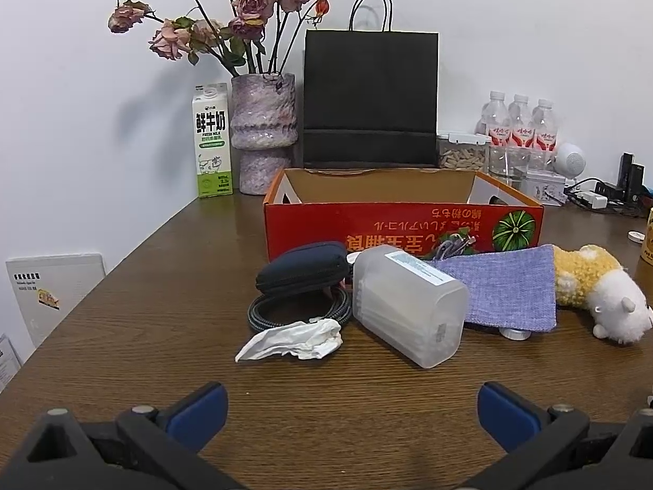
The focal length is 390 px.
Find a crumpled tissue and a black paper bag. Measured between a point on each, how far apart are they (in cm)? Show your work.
Crumpled tissue: at (294, 340), depth ≈ 27.3 cm
Black paper bag: at (370, 99), depth ≈ 67.8 cm
Gap across the image ≈ 39.7 cm
Depth gap = 67.8 − 27.3 = 40.5 cm
Distance = √(gap across the image² + depth gap²) = √(39.7² + 40.5²) = 56.7 cm
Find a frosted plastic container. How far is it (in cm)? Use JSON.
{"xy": [410, 305], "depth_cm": 26.5}
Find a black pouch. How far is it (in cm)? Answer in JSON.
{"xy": [302, 268], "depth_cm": 29.1}
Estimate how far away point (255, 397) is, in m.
0.249
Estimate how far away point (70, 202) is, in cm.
83.4
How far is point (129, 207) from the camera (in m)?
0.855
